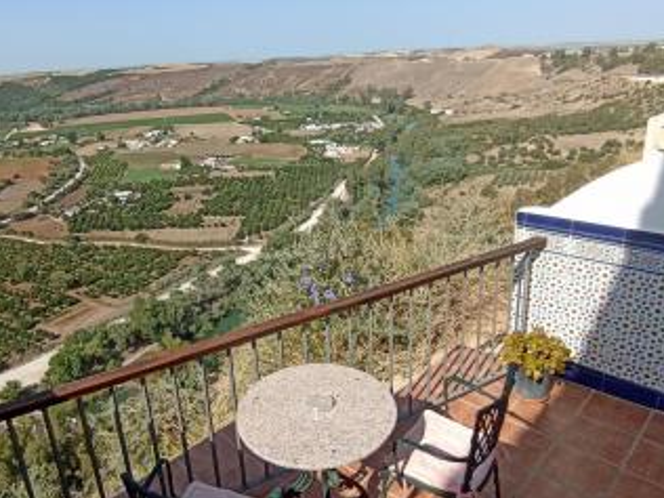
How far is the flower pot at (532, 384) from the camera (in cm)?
327.1
